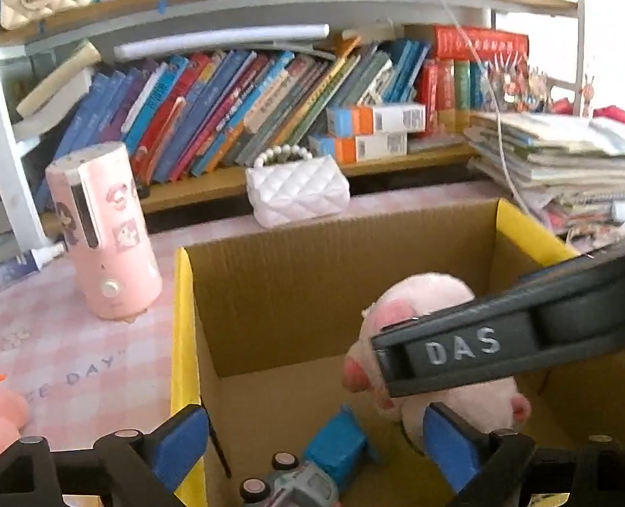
Query: Please tell me the depth of the spot at pixel x=201, y=217 as seen from the camera. [cm] No need to be exact. Write numbers in words.
Result: sixty-three centimetres
Query: Find the depth of the spot at pixel x=7, y=277. [cm] No need to be exact. Write numbers in words.
Result: forty-eight centimetres
Query: I need the actual distance from the spot at pixel x=7, y=277 to the spot at pixel x=201, y=217, not the on-screen one. [cm] No need to be exact. Write numbers in words.
Result: twenty-nine centimetres
Query: What's the length of the vector from the spot at pixel x=153, y=93 to the spot at pixel x=301, y=281, in cm? No need to be exact. Write numbers in words.
Result: forty-three centimetres
